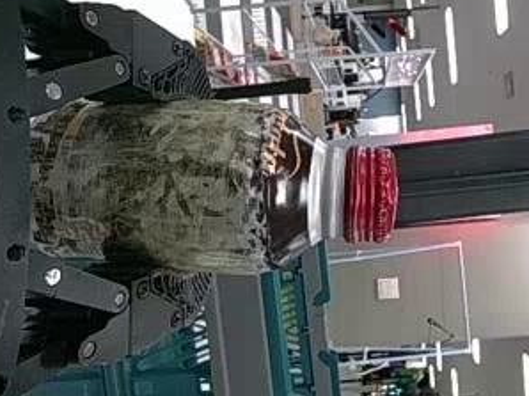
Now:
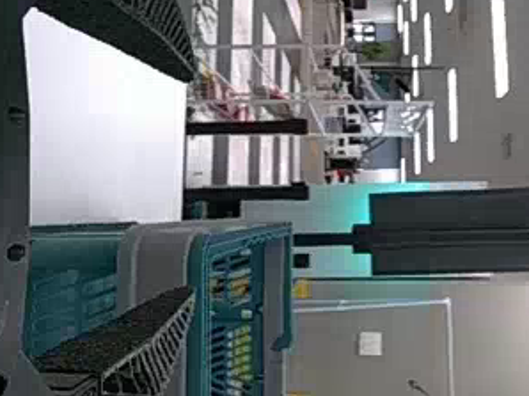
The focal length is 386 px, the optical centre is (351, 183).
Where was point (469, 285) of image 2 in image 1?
[479, 226]
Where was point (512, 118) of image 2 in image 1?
[513, 54]
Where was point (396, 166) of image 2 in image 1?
[397, 112]
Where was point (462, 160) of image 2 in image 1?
[465, 103]
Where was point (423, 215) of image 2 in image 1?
[432, 165]
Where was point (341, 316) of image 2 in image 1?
[358, 266]
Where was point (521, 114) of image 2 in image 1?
[522, 50]
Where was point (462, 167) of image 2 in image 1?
[464, 110]
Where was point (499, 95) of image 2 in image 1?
[500, 31]
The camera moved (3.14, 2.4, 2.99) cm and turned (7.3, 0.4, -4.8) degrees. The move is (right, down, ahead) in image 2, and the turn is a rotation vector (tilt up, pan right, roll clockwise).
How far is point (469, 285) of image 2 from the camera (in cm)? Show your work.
Match in image 1: (479, 226)
Lens distortion: small
Without the rotation = (479, 226) rotated by (-7.3, -0.4, 4.8) degrees = (473, 287)
Disparity in x = 473 - 469 = 4 px, too small to triangulate
Depth by eye ≈ 219.0 cm
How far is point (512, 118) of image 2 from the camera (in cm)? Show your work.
Match in image 1: (513, 54)
Lens distortion: small
Without the rotation = (513, 54) rotated by (-7.3, -0.4, 4.8) degrees = (513, 120)
Disparity in y = 120 - 118 = 2 px, too small to triangulate
Depth by eye ≈ 405.6 cm
